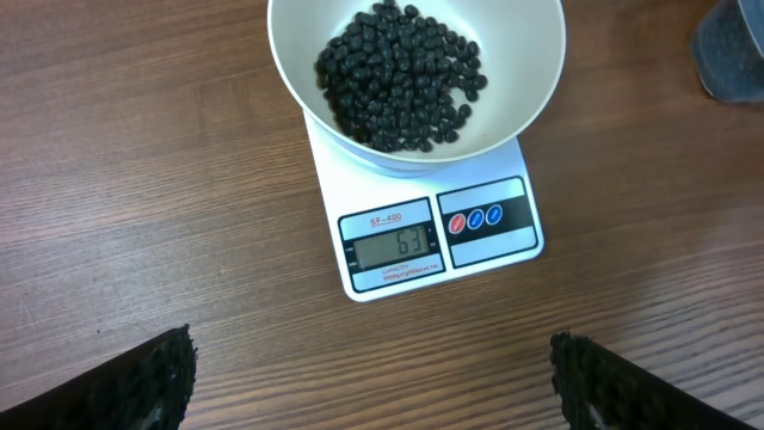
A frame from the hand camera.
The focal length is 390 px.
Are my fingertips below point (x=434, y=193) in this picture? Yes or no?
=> yes
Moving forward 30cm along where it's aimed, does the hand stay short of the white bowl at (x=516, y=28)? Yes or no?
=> no
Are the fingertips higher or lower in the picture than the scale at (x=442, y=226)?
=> lower
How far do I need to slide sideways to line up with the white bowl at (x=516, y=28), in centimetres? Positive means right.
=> 8.8
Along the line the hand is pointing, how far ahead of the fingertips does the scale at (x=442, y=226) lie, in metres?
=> 0.178
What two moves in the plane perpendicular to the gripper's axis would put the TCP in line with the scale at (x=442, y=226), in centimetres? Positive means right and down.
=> 4.2, 5.8
